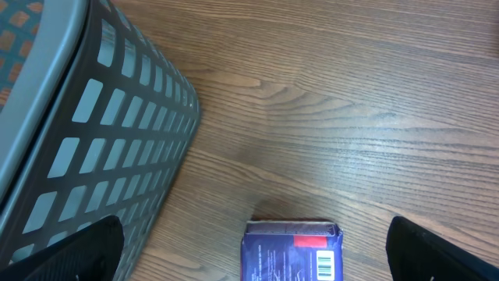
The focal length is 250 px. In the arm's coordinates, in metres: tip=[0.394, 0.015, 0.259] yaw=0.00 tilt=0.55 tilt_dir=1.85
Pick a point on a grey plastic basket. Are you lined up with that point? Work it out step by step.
Grey plastic basket: pixel (99, 113)
Going straight down, the gripper lands at: (281, 179)
Gap right in the image ≈ -0.107 m
Gap up in the image ≈ 0.056 m
Image right, in the arm's axes = (cos(yaw), sin(yaw)) = (cos(0.00), sin(0.00)) = (1.000, 0.000)
Image up, in the arm's axes = (-sin(yaw), cos(yaw)) = (0.000, 1.000)
Move = gap right × image right + gap up × image up = -0.107 × (1.000, 0.000) + 0.056 × (0.000, 1.000) = (-0.107, 0.056) m
Goal = tip + move = (0.394, 0.015) + (-0.107, 0.056) = (0.287, 0.071) m
Distance to move = √((-0.107)² + 0.056²) = 0.121 m
Lined up (within 0.02 m)? 0.121 ≥ 0.02, so no
